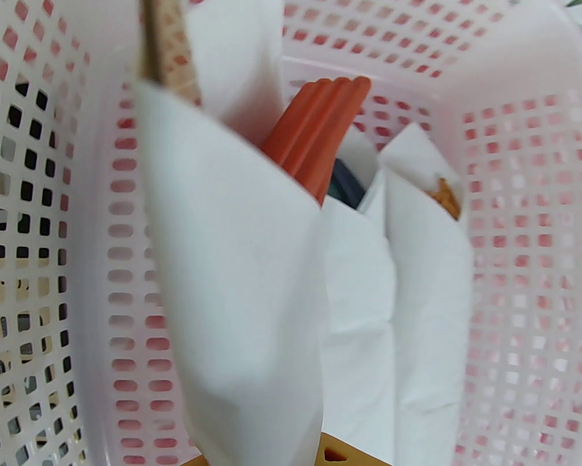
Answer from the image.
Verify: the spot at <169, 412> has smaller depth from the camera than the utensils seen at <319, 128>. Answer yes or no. No.
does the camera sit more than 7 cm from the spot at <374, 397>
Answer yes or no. Yes.
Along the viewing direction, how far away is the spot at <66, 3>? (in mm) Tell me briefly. Along the camera's viewing axis, the spot at <66, 3> is 104 mm out.
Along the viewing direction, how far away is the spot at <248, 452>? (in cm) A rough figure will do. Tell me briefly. Seen from the camera, the spot at <248, 452> lies at a depth of 4 cm.
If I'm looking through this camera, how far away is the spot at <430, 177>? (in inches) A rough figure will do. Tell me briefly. The depth of the spot at <430, 177> is 8 in.
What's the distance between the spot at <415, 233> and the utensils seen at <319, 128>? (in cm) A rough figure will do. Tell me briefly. The distance separating the spot at <415, 233> and the utensils seen at <319, 128> is roughly 12 cm.
